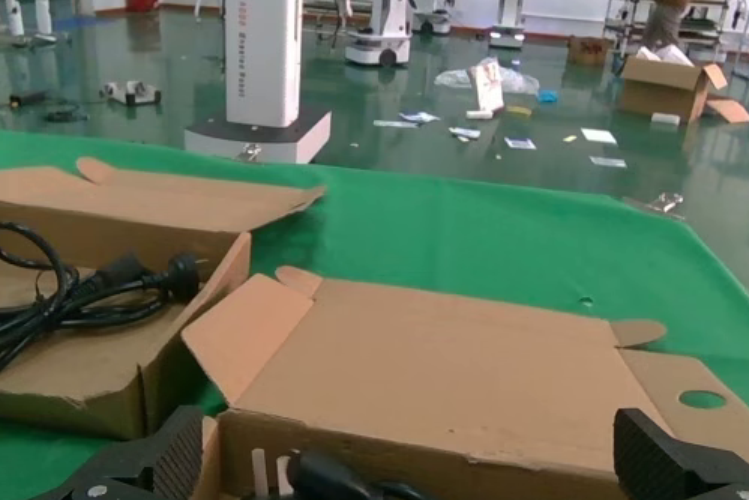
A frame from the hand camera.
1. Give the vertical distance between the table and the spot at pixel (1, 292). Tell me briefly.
It's 0 mm up.
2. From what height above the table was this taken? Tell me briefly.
The camera is at 261 mm.
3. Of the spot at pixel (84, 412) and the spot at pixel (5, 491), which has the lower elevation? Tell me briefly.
The spot at pixel (5, 491) is lower.
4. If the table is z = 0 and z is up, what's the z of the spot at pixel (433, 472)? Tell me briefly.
Its height is 36 mm.
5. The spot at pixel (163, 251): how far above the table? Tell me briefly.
It's 22 mm up.
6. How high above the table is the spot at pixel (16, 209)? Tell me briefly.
Its height is 44 mm.
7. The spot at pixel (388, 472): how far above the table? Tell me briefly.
It's 33 mm up.
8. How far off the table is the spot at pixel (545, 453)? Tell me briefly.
It's 45 mm up.
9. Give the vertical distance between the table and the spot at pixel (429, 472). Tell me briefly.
Its height is 36 mm.
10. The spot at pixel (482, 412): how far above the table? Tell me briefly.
It's 38 mm up.
